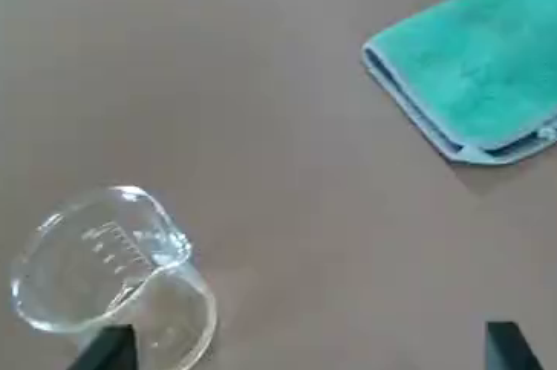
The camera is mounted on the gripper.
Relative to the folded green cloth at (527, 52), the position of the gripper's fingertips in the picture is lower.
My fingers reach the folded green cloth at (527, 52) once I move 10.7 centimeters to the right, 7.1 centimeters up and 18.4 centimeters forward.
